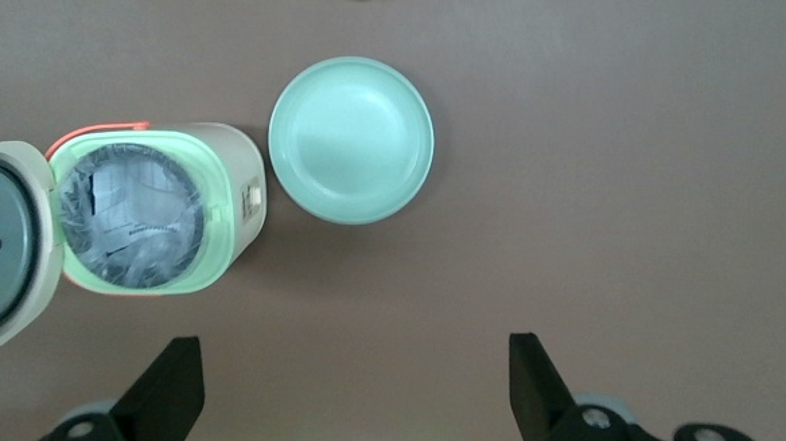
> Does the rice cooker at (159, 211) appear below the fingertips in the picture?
No.
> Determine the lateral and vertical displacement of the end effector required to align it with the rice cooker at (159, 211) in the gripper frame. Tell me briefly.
You'd move 22.0 centimeters left and 5.0 centimeters down.
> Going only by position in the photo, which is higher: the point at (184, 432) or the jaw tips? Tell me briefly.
In the photo, the jaw tips appear higher than the point at (184, 432).
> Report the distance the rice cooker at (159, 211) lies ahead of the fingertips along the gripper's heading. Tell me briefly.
Close to 34.3 centimeters.
